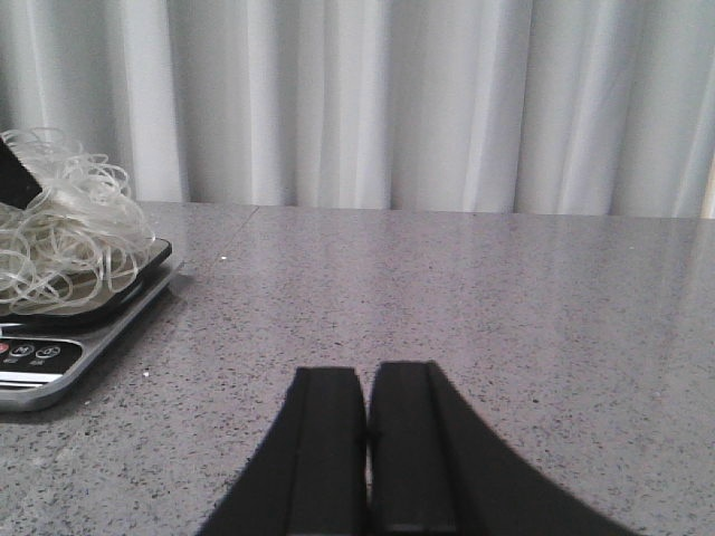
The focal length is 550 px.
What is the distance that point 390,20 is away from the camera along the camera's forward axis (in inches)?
25.65

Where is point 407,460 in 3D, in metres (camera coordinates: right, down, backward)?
(0.008, 0.029, -0.079)

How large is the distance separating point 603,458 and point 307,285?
0.265 m

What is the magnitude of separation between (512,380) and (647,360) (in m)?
0.099

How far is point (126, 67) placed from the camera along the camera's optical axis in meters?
0.687

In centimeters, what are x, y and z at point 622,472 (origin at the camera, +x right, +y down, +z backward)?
(12.4, 10.1, -25.7)

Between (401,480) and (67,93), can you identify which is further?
(67,93)

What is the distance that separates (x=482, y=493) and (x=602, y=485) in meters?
0.220

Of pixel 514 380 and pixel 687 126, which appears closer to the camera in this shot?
pixel 514 380

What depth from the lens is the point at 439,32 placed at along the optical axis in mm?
668

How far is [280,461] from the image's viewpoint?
0.076m

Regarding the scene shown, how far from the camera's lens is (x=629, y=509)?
9.28 inches

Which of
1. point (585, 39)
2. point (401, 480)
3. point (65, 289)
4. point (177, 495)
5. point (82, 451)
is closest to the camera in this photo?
point (401, 480)

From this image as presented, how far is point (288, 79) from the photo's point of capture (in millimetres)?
694

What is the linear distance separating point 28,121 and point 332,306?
0.555 m

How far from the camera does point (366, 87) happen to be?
0.674 metres

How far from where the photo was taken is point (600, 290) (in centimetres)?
46.8

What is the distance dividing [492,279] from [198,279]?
10.06 inches

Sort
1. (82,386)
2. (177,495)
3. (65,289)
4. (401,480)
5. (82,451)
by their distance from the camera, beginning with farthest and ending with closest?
(65,289)
(82,386)
(82,451)
(177,495)
(401,480)

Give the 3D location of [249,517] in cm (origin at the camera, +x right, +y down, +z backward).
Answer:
(-1.2, 3.1, -6.5)

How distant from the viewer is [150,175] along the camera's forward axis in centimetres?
72.9

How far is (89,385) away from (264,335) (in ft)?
0.360

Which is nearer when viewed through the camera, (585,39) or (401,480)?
(401,480)
